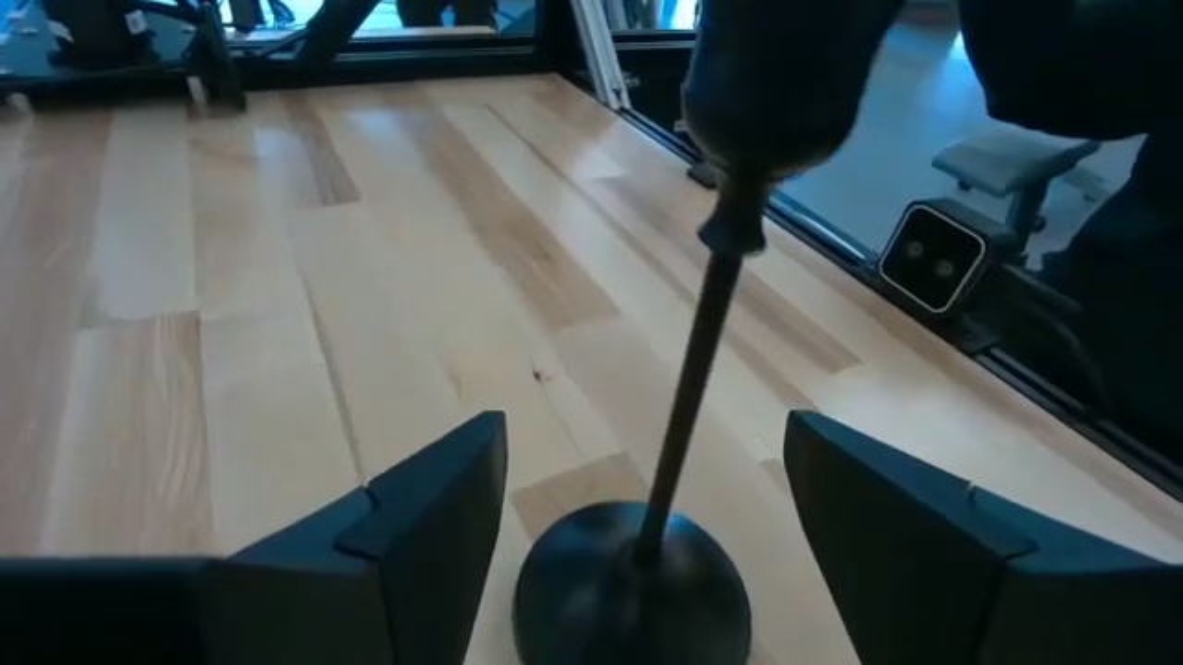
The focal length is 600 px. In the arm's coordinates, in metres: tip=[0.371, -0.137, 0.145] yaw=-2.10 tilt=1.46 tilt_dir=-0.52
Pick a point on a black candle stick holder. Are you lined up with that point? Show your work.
Black candle stick holder: at (712, 333)
Where the gripper would land if it went straight down: (651, 443)
Offset right in the image: about 0.012 m
Offset up in the image: about 0.008 m
Image right, in the arm's axes = (cos(yaw), sin(yaw)) = (cos(-2.10), sin(-2.10)) = (-0.505, -0.863)
Image up, in the arm's axes = (-sin(yaw), cos(yaw)) = (0.863, -0.505)
Move = offset right * image right + offset up * image up = 0.012 * (-0.505, -0.863) + 0.008 * (0.863, -0.505) = (0.001, -0.014) m
Goal = tip + move = (0.371, -0.137) + (0.001, -0.014) = (0.372, -0.151) m
Length of the move = sqrt(0.001^2 + (-0.014)^2) = 0.014 m
Lined up (within 0.02 m)? 0.014 < 0.02, so yes
